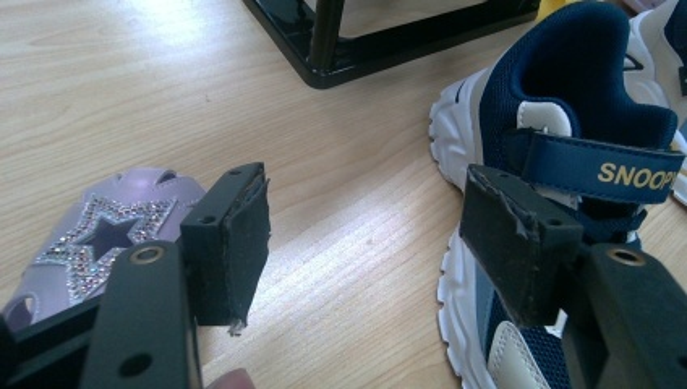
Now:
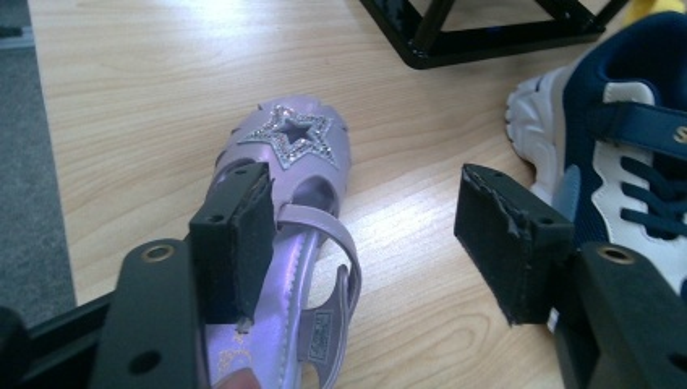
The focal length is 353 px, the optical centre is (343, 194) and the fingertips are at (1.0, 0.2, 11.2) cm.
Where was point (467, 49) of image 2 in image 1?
[380, 55]
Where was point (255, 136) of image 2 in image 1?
[51, 255]
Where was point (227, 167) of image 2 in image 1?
[12, 305]
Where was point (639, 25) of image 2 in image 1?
[551, 22]
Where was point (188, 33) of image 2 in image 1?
[25, 89]
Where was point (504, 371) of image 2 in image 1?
out of view
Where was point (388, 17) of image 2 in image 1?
[280, 30]
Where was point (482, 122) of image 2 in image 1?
[401, 144]
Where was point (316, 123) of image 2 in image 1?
[144, 217]
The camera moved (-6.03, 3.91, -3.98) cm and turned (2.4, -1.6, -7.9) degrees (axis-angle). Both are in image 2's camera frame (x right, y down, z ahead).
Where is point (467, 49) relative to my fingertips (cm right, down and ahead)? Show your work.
In image 1: (380, 55)
Lens distortion: small
Corrected for the turn = (380, 55) rotated by (-2.4, 1.6, 7.9) degrees = (407, 78)
Disparity in x = 407 - 467 = -60 px
Pixels from centre = 407 - 343 = 64 px
Depth = (focal length * move right - pixels from centre * move ahead) / disparity = (353 * (-6.03) - 64 * (-3.98)) / (-60) = (-2128.59 - (-254.72)) / (-60) = -1873.87 / (-60) = 31.2 cm
Right of the camera ~ 11.1 cm
Down from the camera ~ -13.0 cm
From the fingertips = (right, down, depth) - fingertips = (11.1, -13.0, 31.2) - (1.0, 0.2, 11.2) = (10.1, -13.2, 20.0) cm
Between the fingers? no
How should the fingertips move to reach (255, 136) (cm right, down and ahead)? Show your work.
In image 1: (51, 255)
Lens distortion: small
Corrected for the turn = (51, 255) rotated by (-2.4, 1.6, 7.9) degrees = (59, 229)
Disparity in x = 59 - 255 = -196 px
Pixels from centre = 59 - 343 = -284 px
Depth = (focal length * move right - pixels from centre * move ahead) / disparity = (353 * (-6.03) - (-284) * (-3.98)) / (-196) = (-2128.59 - 1130.32) / (-196) = -3258.91 / (-196) = 16.6 cm
Right of the camera = (x - centre x) * depth / focal length = (255 - 343) * 16.6 / 353 = -4.1 cm
Down from the camera = (y - centre y) * depth / focal length = (136 - 194) * 16.6 / 353 = -2.7 cm
From the fingertips = (right, down, depth) - fingertips = (-4.1, -2.7, 16.6) - (1.0, 0.2, 11.2) = (-5.1, -2.9, 5.4) cm
Between the fingers? no
